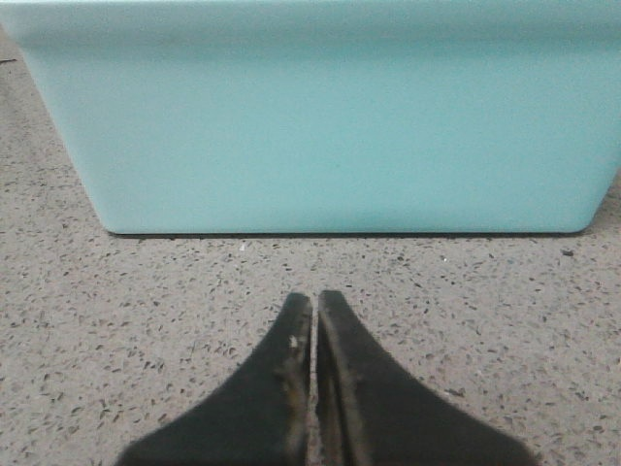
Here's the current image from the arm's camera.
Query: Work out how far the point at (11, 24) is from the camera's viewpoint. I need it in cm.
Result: 15.7 centimetres
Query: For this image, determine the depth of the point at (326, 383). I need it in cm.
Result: 9.2 centimetres
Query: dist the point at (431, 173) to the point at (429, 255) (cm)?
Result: 3.8 centimetres
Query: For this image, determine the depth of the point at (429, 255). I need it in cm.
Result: 20.7 centimetres
